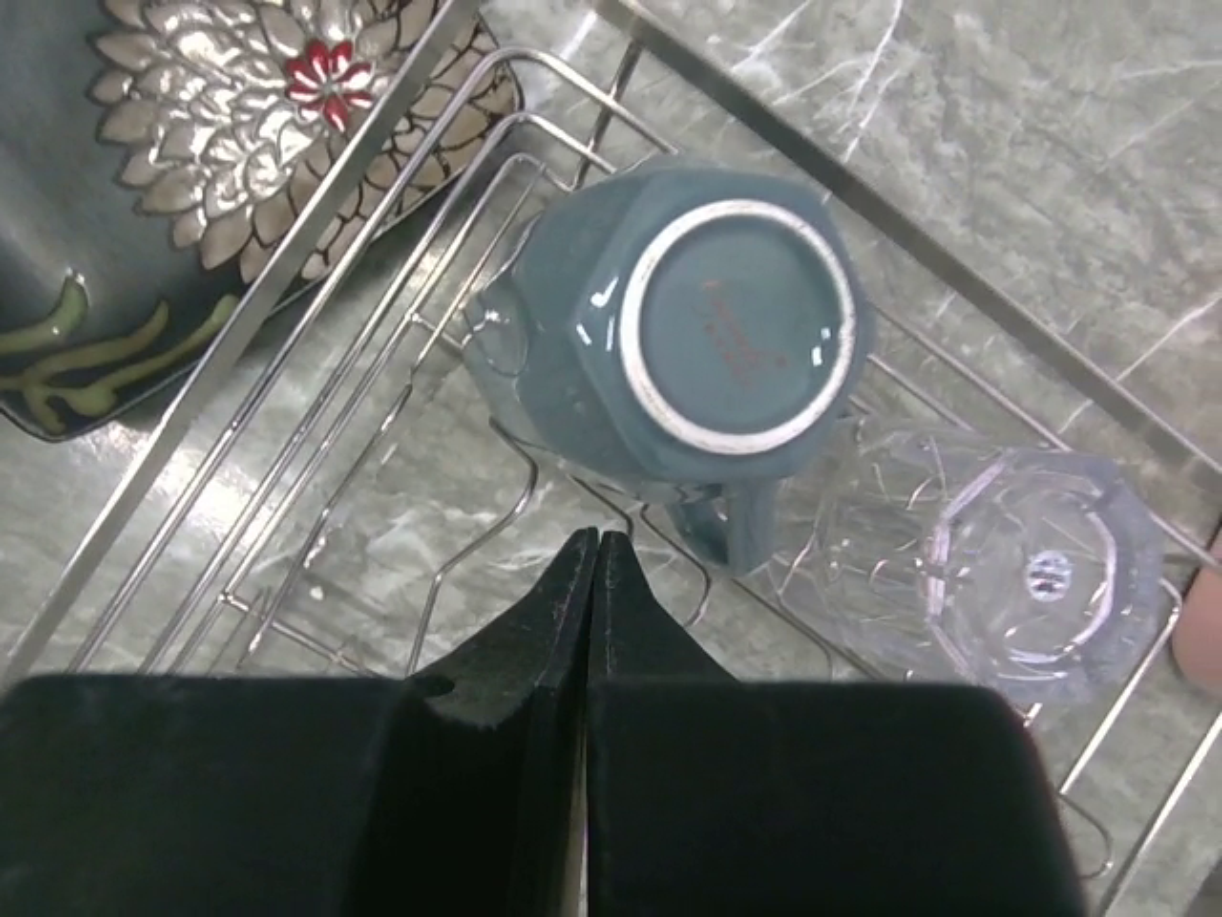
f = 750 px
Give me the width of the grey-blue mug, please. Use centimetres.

7.7

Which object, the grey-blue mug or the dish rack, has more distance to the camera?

dish rack

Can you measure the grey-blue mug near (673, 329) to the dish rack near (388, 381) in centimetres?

16.1

